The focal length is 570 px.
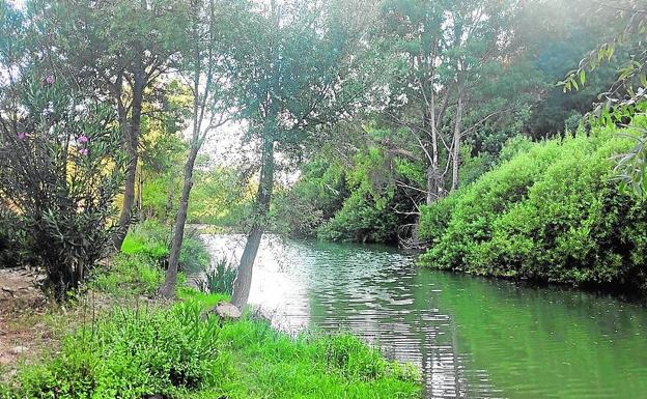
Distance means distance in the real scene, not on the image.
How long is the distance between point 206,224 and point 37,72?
15.4ft

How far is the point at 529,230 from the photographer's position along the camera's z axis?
664 inches

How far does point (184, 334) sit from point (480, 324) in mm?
6819

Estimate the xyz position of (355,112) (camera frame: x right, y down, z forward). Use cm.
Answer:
(61, -168, 1095)

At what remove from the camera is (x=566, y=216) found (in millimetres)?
15797

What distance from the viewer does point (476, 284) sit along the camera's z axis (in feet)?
54.7

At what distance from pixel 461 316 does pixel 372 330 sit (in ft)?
7.63

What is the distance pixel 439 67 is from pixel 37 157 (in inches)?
813

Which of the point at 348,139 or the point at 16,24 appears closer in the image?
the point at 16,24

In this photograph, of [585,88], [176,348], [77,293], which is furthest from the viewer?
[585,88]

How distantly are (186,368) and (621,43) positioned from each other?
13.7 ft

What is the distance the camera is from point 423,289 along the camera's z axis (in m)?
15.6

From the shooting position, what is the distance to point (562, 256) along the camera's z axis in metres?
16.0

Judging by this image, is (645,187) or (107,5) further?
(107,5)

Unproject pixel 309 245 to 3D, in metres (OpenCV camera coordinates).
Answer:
(-0.87, 2.83, 35.09)

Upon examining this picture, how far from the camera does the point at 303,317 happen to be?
11273mm

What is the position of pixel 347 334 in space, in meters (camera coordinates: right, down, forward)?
(0.35, 1.93, 8.12)

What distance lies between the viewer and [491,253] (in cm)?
1833

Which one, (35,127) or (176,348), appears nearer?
(176,348)

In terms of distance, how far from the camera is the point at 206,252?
18062 mm

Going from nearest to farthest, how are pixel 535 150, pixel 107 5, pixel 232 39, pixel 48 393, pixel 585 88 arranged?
pixel 48 393 < pixel 232 39 < pixel 107 5 < pixel 535 150 < pixel 585 88

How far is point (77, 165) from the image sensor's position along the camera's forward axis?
293 inches

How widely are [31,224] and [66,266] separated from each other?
70 centimetres
